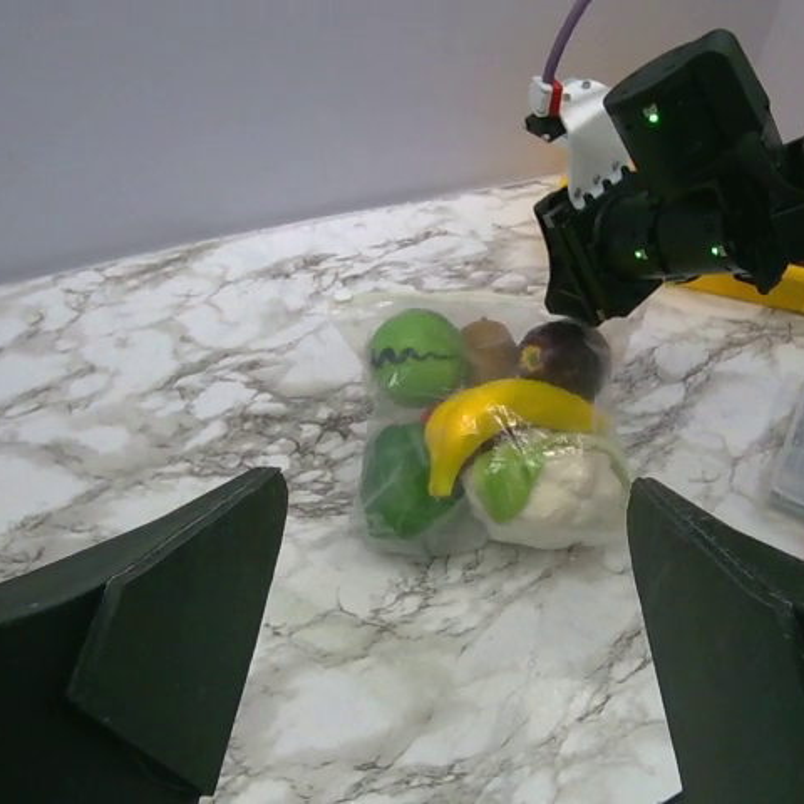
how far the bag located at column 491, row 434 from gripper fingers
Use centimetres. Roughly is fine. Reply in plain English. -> The distance from the fingertips to the bag located at column 491, row 434 is 32 centimetres.
